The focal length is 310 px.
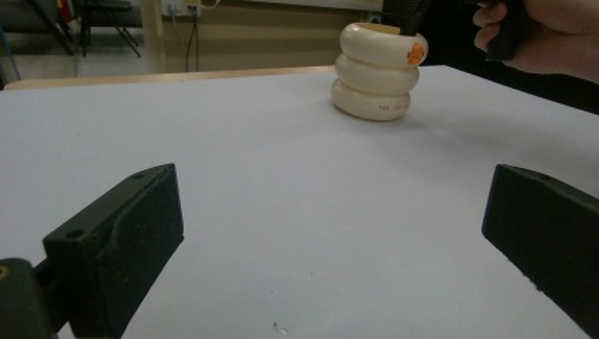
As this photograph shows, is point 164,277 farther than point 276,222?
No

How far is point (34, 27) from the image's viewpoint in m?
2.480

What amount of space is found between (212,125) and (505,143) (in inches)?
13.59

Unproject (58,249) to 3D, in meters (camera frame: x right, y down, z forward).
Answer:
(-0.044, 0.015, 0.056)

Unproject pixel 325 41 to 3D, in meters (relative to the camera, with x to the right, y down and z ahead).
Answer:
(0.144, -0.708, 1.691)

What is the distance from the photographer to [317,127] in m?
0.343

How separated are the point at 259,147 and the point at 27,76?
2.716 meters

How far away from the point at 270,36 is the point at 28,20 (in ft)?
7.384

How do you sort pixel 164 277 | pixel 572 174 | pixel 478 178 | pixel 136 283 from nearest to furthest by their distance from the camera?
pixel 136 283, pixel 164 277, pixel 478 178, pixel 572 174

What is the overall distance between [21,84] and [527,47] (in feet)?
1.972

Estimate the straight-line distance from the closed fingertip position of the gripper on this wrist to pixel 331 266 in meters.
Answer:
0.086

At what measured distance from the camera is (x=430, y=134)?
14.40 inches

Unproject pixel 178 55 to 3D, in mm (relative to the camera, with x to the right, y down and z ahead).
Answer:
(-581, -548, 1468)

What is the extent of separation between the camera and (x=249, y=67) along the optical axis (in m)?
1.612

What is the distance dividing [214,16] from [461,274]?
1555mm

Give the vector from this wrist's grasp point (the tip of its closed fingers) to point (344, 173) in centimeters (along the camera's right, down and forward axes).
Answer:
(2.9, -0.5, 15.7)

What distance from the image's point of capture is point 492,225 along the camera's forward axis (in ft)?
0.298

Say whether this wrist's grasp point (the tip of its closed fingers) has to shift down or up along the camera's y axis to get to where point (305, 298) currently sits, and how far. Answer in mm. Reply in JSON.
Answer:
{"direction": "down", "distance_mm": 61}

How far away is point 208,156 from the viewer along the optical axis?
26.7 centimetres

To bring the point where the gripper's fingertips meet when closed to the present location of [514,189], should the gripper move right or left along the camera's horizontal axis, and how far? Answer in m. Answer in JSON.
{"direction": "right", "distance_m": 0.050}

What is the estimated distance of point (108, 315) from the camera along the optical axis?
0.201 feet

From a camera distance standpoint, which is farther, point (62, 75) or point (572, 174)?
point (62, 75)

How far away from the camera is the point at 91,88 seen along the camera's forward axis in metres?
0.357

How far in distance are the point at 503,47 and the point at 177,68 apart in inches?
58.13

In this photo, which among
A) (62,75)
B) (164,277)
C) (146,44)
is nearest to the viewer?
(164,277)

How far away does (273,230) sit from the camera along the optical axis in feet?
0.662

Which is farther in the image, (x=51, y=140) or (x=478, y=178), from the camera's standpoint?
(x=478, y=178)
